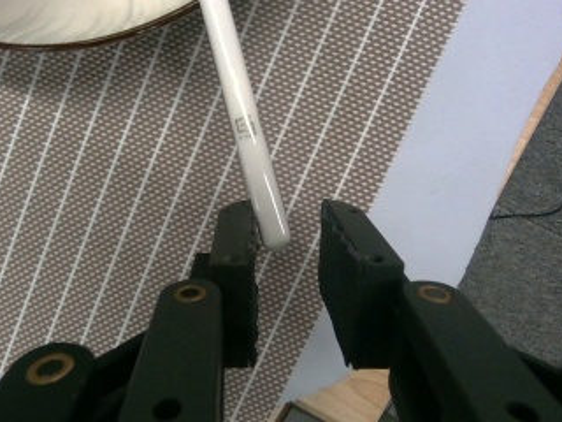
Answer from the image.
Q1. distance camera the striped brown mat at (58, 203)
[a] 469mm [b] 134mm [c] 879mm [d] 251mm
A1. b

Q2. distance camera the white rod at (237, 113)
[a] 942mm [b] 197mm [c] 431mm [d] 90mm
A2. d

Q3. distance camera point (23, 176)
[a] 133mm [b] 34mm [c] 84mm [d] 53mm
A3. a

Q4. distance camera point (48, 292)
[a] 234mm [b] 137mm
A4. b

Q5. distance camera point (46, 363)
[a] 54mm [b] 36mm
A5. a

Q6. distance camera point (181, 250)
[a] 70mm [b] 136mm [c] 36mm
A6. b

